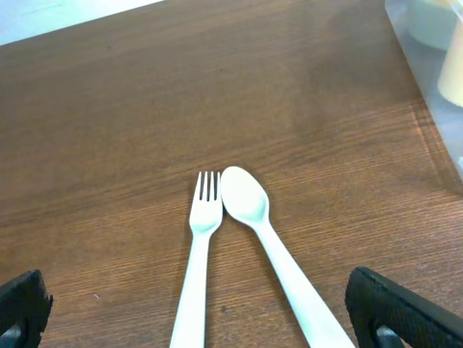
[INFO] closest to end effector among the container at (447,68) and the fork: The fork.
